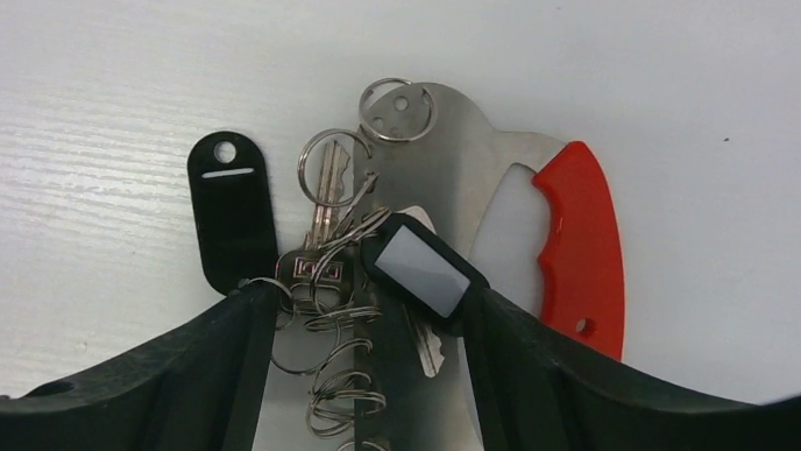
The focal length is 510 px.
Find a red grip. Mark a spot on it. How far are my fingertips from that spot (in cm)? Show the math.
Where the fingertips would meet: pixel (366, 293), depth ≈ 14.9 cm
Red grip: pixel (581, 263), depth ≈ 15.6 cm
Ahead = object depth − fingertip depth = 15.6 − 14.9 = 0.7 cm
Right of the fingertips ≈ 6.6 cm
Down from the fingertips ≈ -0.8 cm
Total distance = √(ahead² + right² + down²) = √(0.7² + 6.6² + (-0.8)²) = 6.7 cm
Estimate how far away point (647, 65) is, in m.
0.16
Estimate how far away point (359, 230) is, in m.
0.14
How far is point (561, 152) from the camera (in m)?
0.16
